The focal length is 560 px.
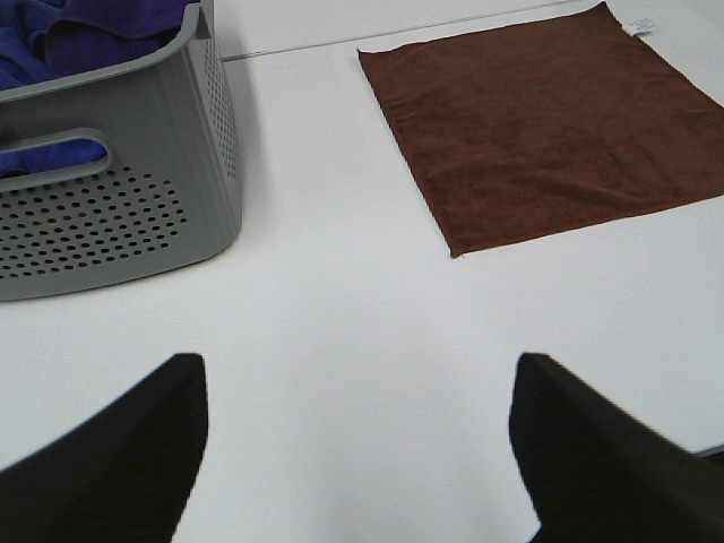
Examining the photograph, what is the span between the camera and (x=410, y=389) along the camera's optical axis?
394 millimetres

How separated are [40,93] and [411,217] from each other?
11.77 inches

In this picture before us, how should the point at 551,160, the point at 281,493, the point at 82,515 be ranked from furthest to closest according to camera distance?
the point at 551,160 > the point at 281,493 > the point at 82,515

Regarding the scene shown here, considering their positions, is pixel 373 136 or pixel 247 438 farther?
pixel 373 136

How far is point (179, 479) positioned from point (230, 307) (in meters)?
0.353

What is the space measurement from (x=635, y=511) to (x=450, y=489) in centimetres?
30.0

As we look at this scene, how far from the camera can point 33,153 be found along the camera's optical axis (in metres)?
0.374

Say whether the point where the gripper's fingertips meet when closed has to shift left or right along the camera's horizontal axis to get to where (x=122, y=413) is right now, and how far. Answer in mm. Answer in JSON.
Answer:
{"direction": "left", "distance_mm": 38}

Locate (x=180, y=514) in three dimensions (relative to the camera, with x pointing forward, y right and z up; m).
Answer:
(0.107, -0.034, -0.051)

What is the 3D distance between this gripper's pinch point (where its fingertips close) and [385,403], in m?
0.279

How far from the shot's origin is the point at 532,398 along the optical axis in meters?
0.109

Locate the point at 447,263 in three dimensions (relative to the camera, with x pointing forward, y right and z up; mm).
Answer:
(467, 73, -14)

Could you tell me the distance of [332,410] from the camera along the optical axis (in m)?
0.388

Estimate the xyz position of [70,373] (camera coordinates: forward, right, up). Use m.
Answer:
(0.418, -0.214, -0.094)

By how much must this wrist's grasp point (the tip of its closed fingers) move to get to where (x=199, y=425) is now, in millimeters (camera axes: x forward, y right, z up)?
(-6, -33, -5)

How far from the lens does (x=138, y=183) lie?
1.290 feet

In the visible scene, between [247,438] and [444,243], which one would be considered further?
[444,243]

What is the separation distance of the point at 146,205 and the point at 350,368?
190 millimetres

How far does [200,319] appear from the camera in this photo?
0.443 meters

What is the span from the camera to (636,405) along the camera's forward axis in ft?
1.241

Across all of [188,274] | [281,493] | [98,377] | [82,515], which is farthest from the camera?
[188,274]

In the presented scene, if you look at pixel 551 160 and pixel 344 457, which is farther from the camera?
pixel 551 160

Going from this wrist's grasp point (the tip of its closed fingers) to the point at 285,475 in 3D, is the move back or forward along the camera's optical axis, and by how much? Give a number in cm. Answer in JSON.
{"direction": "forward", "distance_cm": 23.9}

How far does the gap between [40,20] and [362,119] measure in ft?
1.043

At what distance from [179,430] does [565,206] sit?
458 millimetres

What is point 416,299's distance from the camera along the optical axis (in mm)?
445

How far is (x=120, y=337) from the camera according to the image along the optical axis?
1.430ft
